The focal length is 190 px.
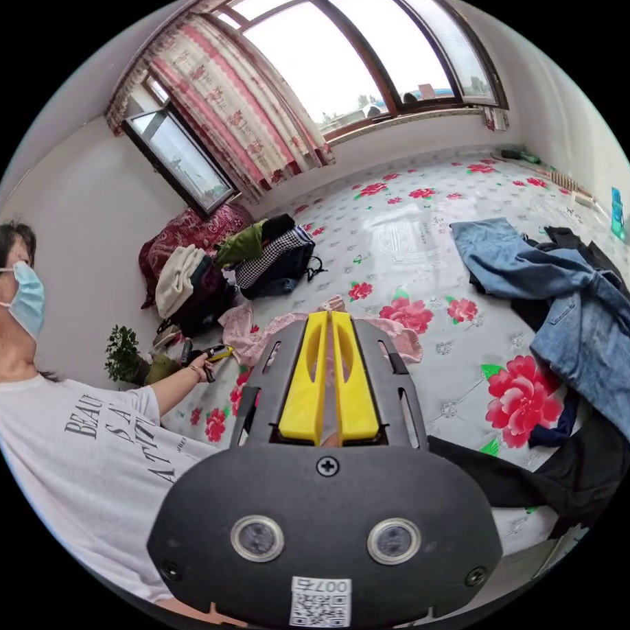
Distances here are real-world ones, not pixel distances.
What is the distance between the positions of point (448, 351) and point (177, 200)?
3096 millimetres

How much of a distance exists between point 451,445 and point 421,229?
859 mm

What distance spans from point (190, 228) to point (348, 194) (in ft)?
5.420

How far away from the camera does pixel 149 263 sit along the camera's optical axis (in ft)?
4.920

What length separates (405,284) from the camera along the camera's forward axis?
644mm

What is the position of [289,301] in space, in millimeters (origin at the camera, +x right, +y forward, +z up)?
(-125, 921, 65)

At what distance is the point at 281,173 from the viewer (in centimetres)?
162.7

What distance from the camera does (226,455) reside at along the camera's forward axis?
46mm

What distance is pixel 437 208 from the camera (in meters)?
0.801

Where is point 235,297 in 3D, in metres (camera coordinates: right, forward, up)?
(-0.547, 1.249, 0.120)

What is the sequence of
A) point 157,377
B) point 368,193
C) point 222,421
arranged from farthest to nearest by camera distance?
point 368,193, point 157,377, point 222,421

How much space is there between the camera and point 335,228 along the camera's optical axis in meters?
1.141

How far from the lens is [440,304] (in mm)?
531

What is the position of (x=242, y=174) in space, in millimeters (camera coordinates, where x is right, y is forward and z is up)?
(-779, 1651, 1487)

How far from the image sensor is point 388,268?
0.728 meters

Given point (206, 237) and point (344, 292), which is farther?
point (206, 237)

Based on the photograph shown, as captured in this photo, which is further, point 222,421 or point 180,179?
point 180,179

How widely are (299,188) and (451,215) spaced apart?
1582mm

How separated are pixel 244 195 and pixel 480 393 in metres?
2.498

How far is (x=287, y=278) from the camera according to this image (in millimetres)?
945

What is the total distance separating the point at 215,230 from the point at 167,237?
20.96 inches

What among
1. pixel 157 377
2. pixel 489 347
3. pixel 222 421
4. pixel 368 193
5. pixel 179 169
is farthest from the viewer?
pixel 179 169

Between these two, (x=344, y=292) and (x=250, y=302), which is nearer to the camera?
(x=344, y=292)
